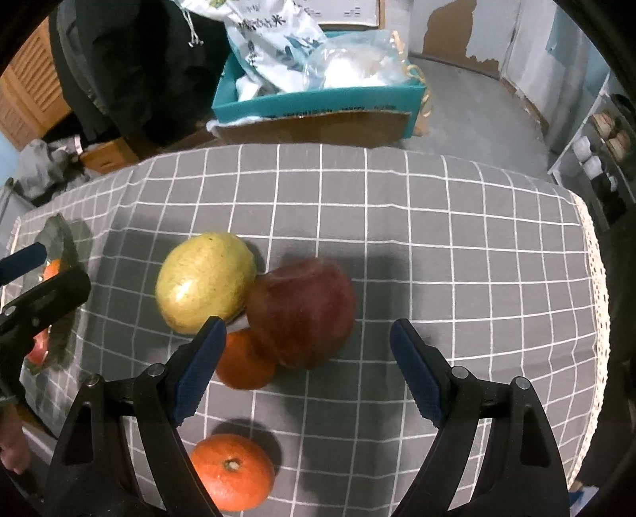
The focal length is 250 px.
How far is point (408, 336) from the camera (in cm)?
9.3
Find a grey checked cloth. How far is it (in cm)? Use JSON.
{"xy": [480, 253], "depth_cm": 18.5}
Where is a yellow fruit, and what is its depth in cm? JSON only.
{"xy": [206, 277], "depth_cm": 13.8}
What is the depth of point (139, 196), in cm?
22.8
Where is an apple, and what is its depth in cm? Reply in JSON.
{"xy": [301, 308], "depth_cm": 12.6}
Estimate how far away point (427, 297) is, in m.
0.183
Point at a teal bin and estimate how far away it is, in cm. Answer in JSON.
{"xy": [405, 98], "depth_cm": 31.1}
